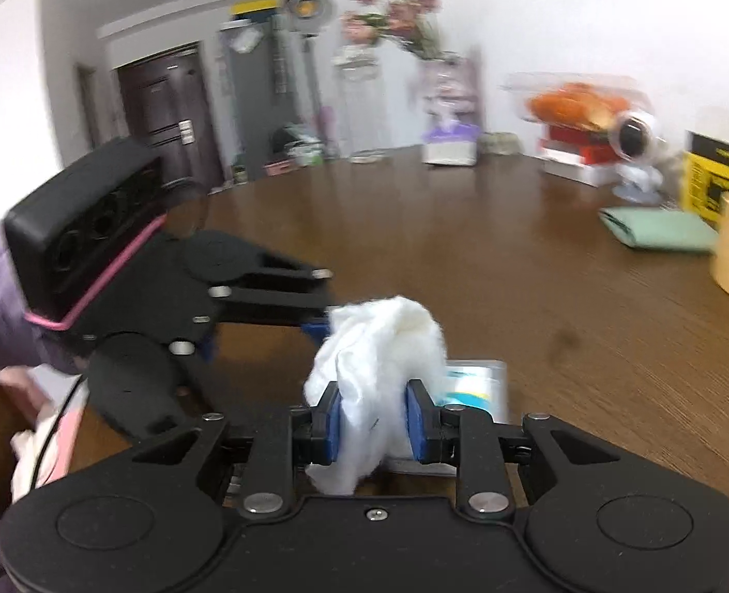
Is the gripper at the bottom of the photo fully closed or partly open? Partly open, around something white
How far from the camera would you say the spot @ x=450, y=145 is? Roughly 70.8 centimetres.
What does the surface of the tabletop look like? It is a shiny brown surface with a wood-like look.
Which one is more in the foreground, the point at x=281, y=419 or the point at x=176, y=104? the point at x=281, y=419
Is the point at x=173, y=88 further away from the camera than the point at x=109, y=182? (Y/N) Y
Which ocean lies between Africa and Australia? The Indian Ocean lies between Africa and Australia.
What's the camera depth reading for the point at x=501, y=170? About 66.5 centimetres.
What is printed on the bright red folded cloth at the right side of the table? The folded cloth at the right is green, not red, and no print can be seen on it.
